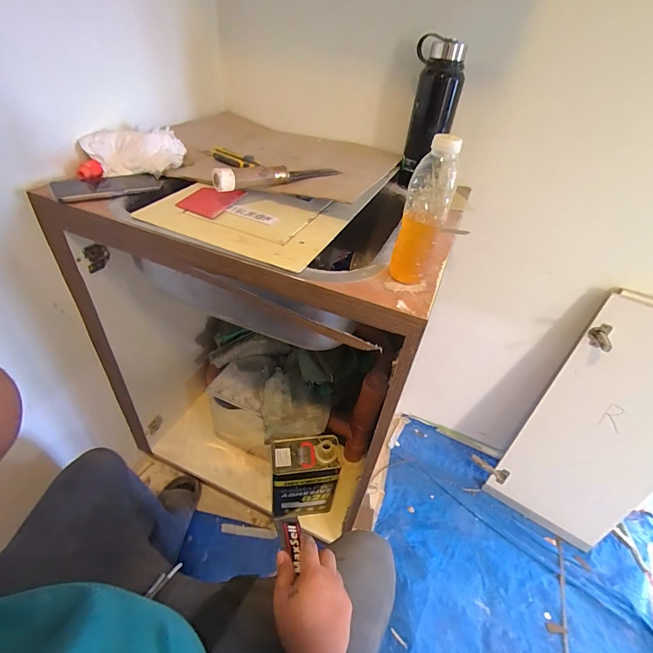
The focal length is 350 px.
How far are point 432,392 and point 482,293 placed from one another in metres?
0.39

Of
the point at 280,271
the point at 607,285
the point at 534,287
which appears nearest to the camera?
the point at 280,271

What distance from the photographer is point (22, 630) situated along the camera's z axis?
25.3 cm

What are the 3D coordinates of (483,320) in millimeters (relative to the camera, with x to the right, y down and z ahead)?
(447, -17, 1004)

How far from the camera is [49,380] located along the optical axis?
779mm

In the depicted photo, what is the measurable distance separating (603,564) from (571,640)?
247 millimetres

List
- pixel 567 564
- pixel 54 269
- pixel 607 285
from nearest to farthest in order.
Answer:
pixel 54 269 → pixel 607 285 → pixel 567 564

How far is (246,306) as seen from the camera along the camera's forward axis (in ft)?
1.85

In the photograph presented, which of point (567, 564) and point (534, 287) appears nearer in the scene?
point (534, 287)

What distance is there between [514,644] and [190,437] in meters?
1.03

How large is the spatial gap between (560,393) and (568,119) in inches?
26.20

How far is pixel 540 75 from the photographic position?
2.405ft

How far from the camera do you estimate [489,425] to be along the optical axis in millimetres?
1194

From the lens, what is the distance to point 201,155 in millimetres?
762

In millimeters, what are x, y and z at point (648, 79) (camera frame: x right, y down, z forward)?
(616, -473, 676)

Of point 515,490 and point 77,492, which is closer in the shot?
point 77,492

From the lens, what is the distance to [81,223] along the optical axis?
0.58 meters

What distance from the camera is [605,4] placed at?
63.6 cm

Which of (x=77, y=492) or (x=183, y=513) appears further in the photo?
(x=183, y=513)

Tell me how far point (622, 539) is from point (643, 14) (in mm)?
1261

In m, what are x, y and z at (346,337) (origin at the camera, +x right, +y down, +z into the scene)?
(0.026, 0.015, 0.468)

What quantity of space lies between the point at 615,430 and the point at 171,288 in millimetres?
1098

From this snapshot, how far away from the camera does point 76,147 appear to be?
65.0 centimetres
